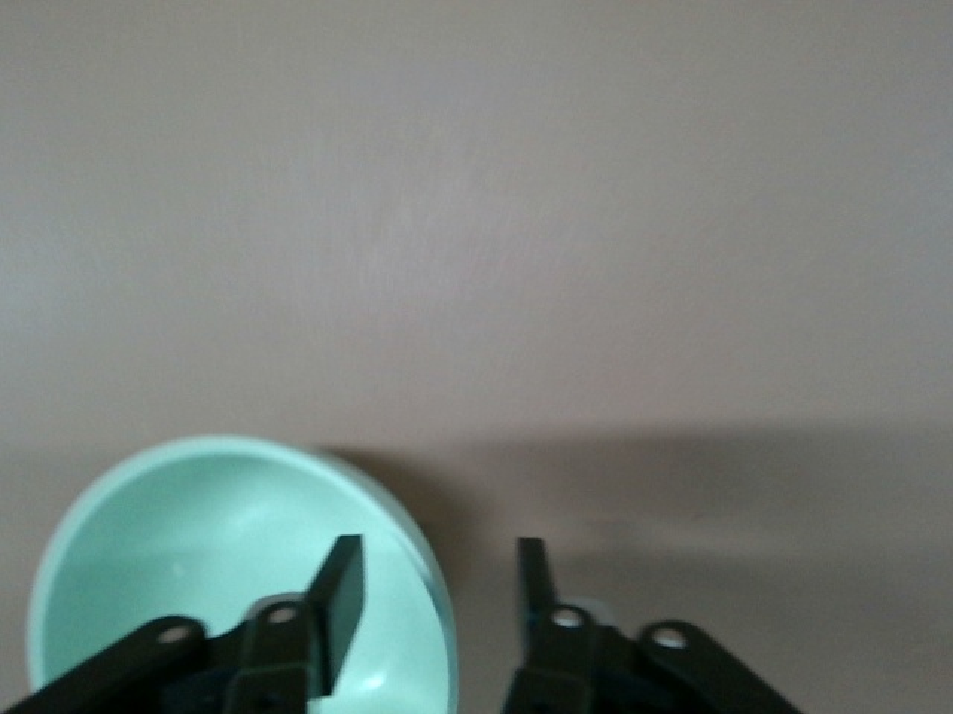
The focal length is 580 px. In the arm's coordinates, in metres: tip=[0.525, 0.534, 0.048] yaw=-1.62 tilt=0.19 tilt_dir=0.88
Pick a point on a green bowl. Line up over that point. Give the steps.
Green bowl: pixel (203, 527)
Spot straight below the gripper: (470, 520)
Error right in the image ~ -0.096 m
Error up in the image ~ 0.000 m
Image right, in the arm's axes = (cos(yaw), sin(yaw)) = (cos(-1.62), sin(-1.62)) = (-0.049, -0.999)
Image up, in the arm's axes = (-sin(yaw), cos(yaw)) = (0.999, -0.049)
Move = error right * image right + error up * image up = -0.096 * (-0.049, -0.999) + 0.000 * (0.999, -0.049) = (0.005, 0.096) m
Goal = tip + move = (0.525, 0.534) + (0.005, 0.096) = (0.530, 0.630) m
Length of the move = sqrt(0.005**2 + 0.096**2) = 0.096 m
Lined up before moving (within 0.02 m)? 0.096 >= 0.02, so no
